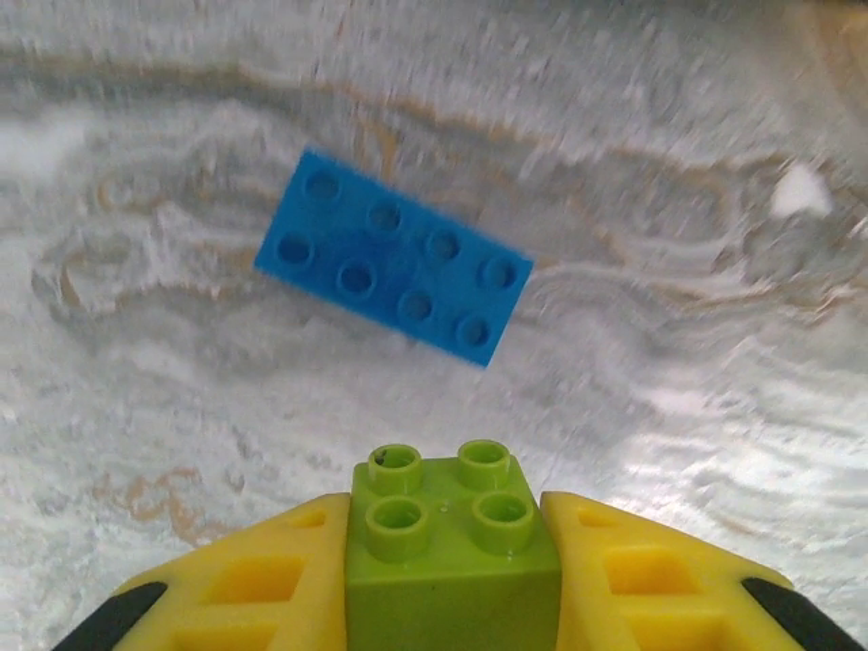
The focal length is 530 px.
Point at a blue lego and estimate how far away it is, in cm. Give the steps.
Pixel: (347, 240)
Edges: (278, 207), (512, 312)
Size in pixels = √((512 − 278)² + (312 − 207)²) = 256 px
Physical size ≈ 6.3 cm
Distance = focal length × physical size / size in pixels = 530 × 6.3 / 256 = 13.0 cm
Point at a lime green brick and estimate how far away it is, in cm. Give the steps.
Pixel: (453, 563)
Edges: (347, 545), (554, 545)
Size in pixels = 554 − 347 = 207 px
Physical size ≈ 2.8 cm
Distance = focal length × physical size / size in pixels = 530 × 2.8 / 207 = 7.2 cm
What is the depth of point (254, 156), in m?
0.142
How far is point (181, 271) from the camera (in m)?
0.142
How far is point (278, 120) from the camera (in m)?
0.142
